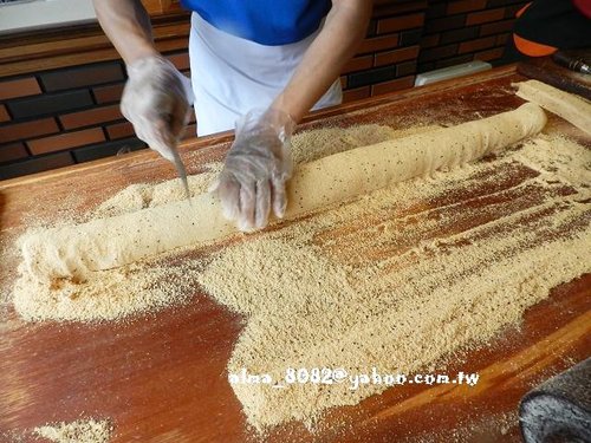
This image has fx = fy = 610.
1. I'd like to know the width of the long dough roll at (300, 195). Report lengths in m. Digits only.
0.073
2. Edge to edge, how wide is the transparent plastic glove at (257, 169)? Report lengths in m. Digits only.
0.098
3. what's the real distance the long dough roll at (300, 195) to the knife at (181, 173)
Report lengths in m. Digits only.
0.185
4. Give the depth of the long dough roll at (300, 195) relative to the camera. Report lengths in m. Digits only.
0.935
5. How far away from the viewer does the knife sit? Report lengths in m. Digits only.
0.883
